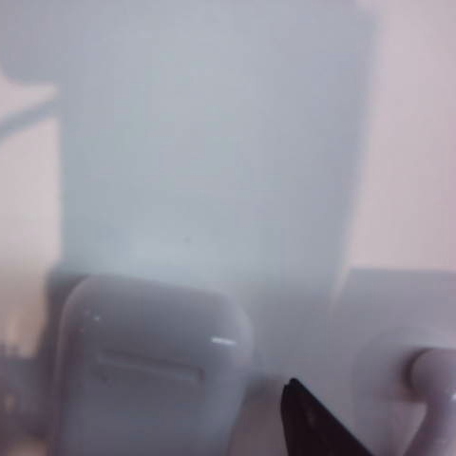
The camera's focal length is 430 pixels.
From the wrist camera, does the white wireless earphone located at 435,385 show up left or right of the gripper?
right

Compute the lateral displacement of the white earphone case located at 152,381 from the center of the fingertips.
right by 0.6 cm

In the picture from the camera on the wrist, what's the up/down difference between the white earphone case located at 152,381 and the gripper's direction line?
up by 0.5 cm

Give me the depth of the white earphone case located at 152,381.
9.3 cm

